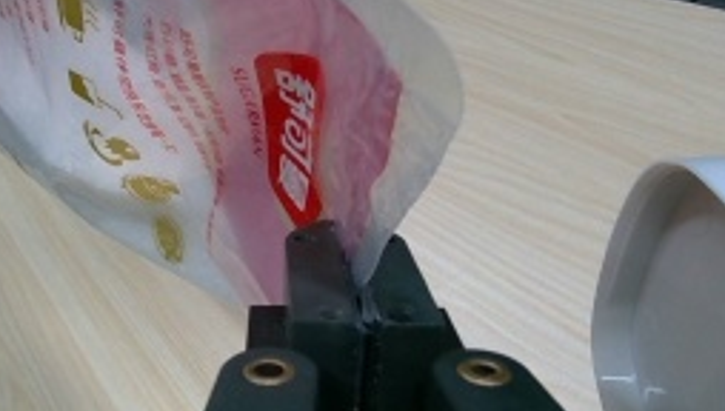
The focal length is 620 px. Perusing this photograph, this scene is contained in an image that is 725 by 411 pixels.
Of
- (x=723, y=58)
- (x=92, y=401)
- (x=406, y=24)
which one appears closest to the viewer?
(x=406, y=24)

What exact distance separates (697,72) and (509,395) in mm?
432

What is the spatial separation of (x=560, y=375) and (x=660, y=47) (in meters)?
0.285

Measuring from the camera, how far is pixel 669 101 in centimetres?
41.8

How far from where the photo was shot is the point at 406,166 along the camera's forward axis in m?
0.091

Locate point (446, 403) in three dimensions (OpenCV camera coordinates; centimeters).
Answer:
(0.9, 2.2, 6.8)

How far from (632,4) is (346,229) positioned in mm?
487

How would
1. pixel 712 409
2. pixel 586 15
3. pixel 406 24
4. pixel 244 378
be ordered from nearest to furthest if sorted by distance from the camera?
1. pixel 244 378
2. pixel 406 24
3. pixel 712 409
4. pixel 586 15

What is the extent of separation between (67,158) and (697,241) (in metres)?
0.155

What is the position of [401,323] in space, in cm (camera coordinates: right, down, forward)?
(0.5, 1.5, 7.8)

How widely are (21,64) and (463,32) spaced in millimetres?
406

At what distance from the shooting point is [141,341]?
321mm

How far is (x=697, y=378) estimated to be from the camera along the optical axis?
136 mm

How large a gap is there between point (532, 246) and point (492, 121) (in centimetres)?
11.5

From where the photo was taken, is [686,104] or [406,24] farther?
[686,104]

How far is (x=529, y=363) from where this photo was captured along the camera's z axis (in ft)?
0.942

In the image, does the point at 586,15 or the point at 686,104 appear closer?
the point at 686,104

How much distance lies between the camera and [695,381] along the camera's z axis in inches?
5.38

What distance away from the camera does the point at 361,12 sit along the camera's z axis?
91mm

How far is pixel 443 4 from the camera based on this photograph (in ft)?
1.831

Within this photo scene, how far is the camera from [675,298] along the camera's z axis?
0.141 m

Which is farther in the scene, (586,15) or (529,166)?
(586,15)

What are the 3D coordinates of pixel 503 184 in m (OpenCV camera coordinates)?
(0.081, -0.012, 0.378)
